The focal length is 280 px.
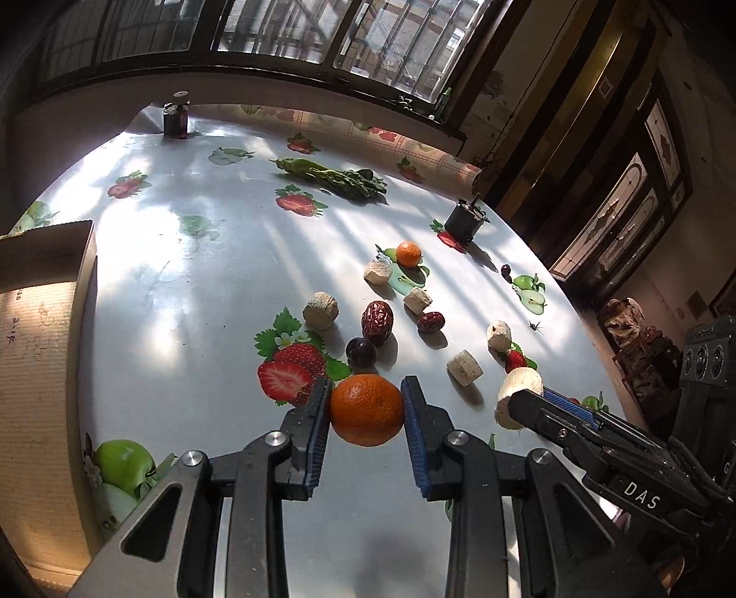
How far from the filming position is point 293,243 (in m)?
0.303

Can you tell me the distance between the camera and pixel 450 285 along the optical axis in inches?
14.45

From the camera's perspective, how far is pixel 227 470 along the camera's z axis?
0.066 m

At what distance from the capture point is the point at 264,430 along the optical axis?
0.169m

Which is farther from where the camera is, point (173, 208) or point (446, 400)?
point (173, 208)

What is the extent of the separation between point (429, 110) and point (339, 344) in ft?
4.630

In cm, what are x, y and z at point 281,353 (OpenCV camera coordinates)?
(-6.7, 3.4, 21.3)

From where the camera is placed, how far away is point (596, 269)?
2.576 m

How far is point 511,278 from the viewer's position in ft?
1.530

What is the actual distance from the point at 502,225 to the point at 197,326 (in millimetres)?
617

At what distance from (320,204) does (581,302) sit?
3.661 meters

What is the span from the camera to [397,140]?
0.590 metres

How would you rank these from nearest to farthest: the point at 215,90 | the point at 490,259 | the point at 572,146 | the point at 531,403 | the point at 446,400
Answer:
the point at 531,403 → the point at 446,400 → the point at 490,259 → the point at 215,90 → the point at 572,146

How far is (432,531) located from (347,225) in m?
0.356

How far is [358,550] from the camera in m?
0.134

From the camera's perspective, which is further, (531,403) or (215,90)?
(215,90)

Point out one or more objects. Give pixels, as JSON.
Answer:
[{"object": "cardboard box", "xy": [42, 322]}]

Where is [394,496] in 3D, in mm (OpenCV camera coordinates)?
(19, 132, 169)
